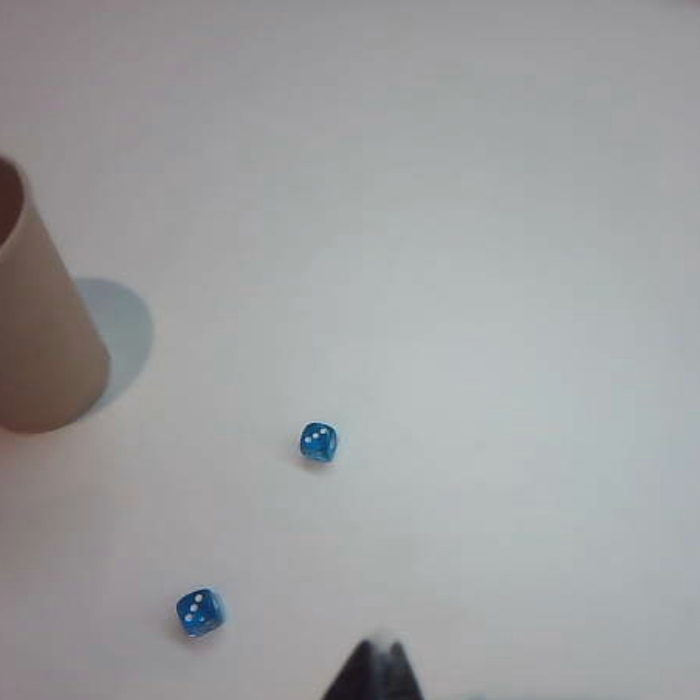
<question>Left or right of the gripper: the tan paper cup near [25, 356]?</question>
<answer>Left, judging by the image.</answer>
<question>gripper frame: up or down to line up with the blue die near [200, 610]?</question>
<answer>Shift down.</answer>
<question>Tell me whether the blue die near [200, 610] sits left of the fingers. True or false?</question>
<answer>True</answer>
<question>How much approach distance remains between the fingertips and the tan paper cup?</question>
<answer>Around 15.4 cm to go.</answer>
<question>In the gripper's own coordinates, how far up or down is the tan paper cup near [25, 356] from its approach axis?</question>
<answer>Move 4.7 cm down.</answer>
